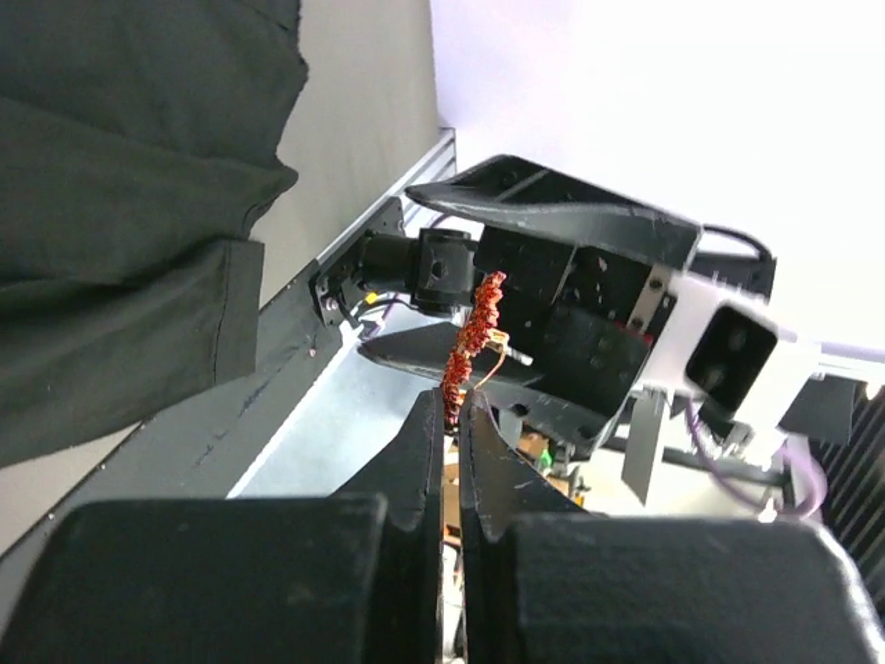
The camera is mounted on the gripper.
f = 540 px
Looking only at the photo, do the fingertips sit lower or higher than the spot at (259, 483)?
Higher.

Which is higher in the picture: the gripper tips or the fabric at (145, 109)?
The fabric at (145, 109).

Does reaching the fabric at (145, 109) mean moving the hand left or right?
Left.

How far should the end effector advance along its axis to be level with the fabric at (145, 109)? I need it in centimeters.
21.0 cm.

